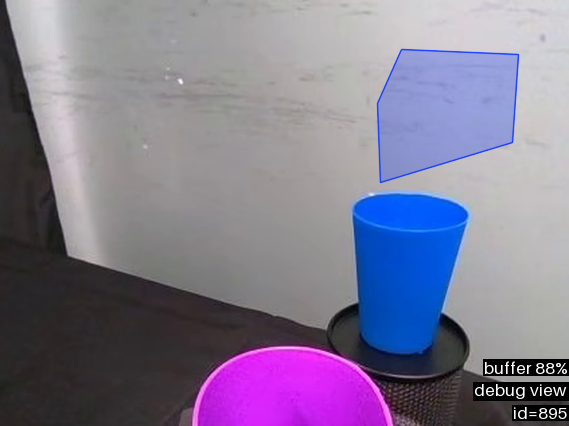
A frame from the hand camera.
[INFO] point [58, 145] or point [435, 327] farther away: point [58, 145]
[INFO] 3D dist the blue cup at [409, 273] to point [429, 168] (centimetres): 46
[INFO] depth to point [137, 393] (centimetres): 41
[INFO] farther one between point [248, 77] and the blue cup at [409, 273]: point [248, 77]
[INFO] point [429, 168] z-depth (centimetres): 72
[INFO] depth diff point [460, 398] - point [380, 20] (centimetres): -27
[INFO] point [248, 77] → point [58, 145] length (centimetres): 44
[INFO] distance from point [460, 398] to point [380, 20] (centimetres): 47
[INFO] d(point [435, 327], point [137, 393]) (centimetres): 24
